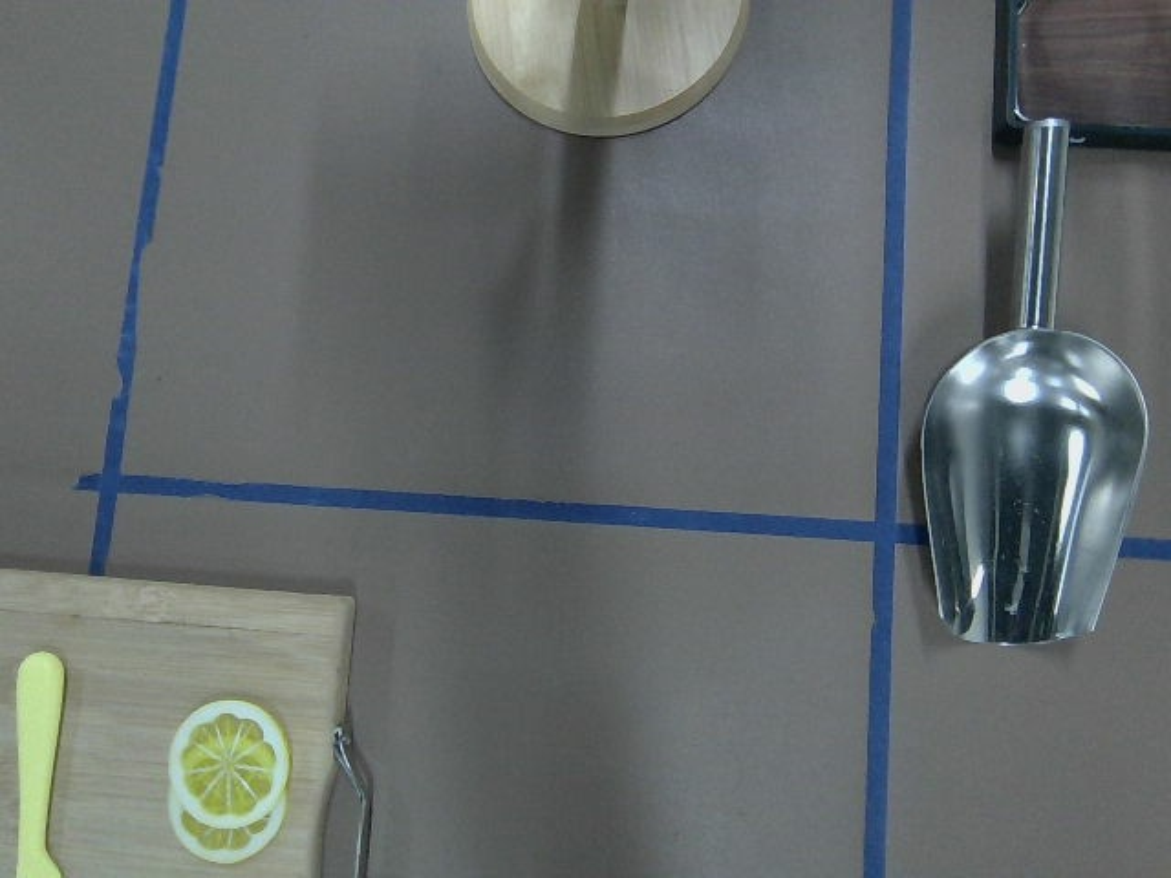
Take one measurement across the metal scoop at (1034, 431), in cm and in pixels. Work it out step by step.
Physical size ≈ 23.5 cm
Edge pixels: (1034, 123), (1034, 641)
Apparent size = 641 − 123 = 518 px
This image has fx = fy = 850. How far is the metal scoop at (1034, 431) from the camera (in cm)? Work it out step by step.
Depth = focal length × physical size / apparent size = 850 × 23.5 / 518 = 38.6 cm
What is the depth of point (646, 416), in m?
0.430
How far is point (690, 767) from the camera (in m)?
0.409
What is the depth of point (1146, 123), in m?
0.414
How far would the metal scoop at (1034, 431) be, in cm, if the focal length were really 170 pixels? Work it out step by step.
Depth = focal length × physical size / apparent size = 170 × 23.5 / 518 = 7.7 cm
